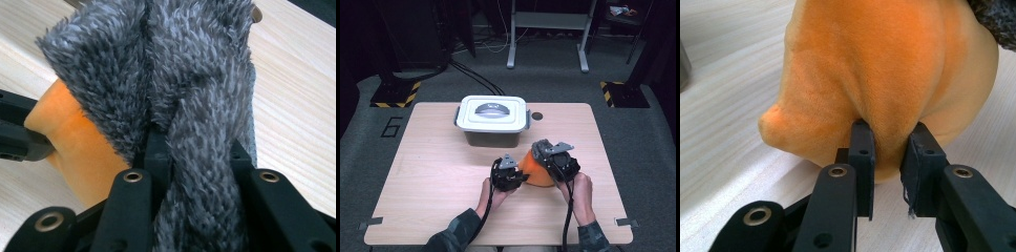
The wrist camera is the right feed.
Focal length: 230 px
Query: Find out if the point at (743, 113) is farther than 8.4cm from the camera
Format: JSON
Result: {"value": true}
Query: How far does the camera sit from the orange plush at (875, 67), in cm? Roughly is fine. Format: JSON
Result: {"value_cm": 9}
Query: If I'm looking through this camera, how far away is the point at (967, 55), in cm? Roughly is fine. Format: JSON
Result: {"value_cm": 9}
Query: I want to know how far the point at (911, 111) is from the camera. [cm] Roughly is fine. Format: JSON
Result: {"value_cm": 9}
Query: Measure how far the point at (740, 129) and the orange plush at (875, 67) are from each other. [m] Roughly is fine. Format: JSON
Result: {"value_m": 0.12}
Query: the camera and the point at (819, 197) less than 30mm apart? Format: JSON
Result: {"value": false}
